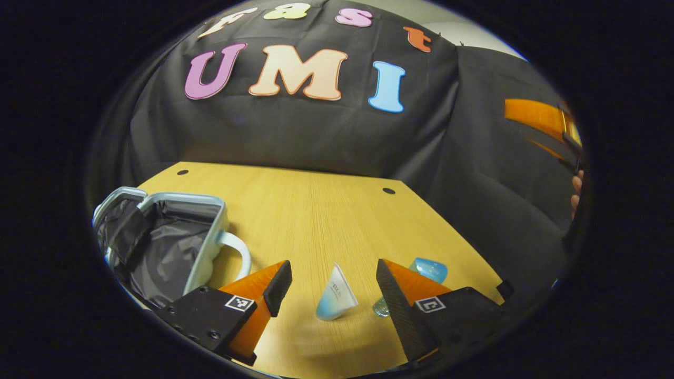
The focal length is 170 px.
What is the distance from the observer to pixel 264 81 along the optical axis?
416 mm

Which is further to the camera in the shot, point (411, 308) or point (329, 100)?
point (329, 100)

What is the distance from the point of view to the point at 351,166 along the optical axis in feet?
2.150

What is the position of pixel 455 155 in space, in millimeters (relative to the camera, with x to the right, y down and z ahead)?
(502, -182, 567)

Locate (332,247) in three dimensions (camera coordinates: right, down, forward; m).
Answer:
(-0.006, 0.106, 0.272)

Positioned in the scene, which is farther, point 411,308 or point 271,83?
point 271,83

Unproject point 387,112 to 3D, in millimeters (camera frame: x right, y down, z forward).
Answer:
(192, -340, 544)

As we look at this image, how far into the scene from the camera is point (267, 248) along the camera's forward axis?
0.790 ft

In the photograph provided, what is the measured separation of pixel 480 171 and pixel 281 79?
88.5cm

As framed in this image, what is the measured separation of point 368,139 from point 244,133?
465 millimetres

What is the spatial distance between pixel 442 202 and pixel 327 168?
0.528 metres

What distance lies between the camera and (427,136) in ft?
1.971

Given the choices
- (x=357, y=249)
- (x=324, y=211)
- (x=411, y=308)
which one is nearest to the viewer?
(x=411, y=308)

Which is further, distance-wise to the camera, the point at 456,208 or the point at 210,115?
the point at 456,208

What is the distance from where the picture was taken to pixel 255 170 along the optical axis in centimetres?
52.9

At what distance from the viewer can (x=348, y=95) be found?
0.500 metres

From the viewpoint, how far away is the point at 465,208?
600mm

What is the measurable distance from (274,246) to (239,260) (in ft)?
0.215

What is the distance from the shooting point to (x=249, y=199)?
36.1 centimetres

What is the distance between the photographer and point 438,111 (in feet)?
1.783

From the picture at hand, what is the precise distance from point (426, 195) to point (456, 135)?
0.335m

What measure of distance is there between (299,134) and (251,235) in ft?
1.428

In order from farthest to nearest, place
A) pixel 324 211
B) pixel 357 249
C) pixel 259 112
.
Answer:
pixel 259 112 > pixel 324 211 > pixel 357 249
